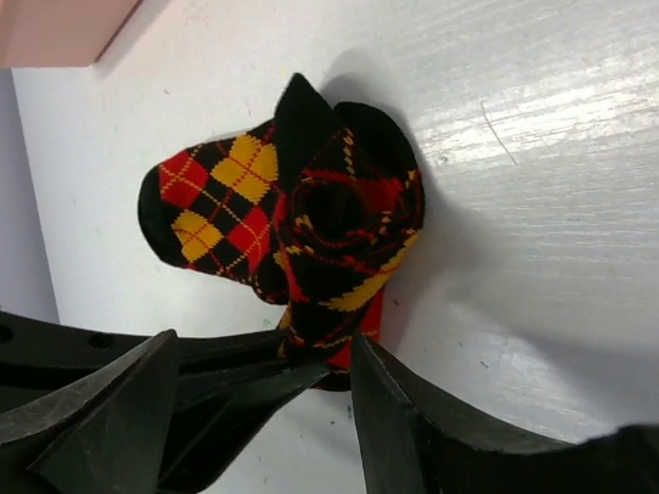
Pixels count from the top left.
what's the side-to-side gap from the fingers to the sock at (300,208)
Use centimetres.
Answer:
1.2 right
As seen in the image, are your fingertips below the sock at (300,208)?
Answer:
yes
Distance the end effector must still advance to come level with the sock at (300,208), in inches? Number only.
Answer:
1.4
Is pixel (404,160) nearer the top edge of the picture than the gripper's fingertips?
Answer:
yes
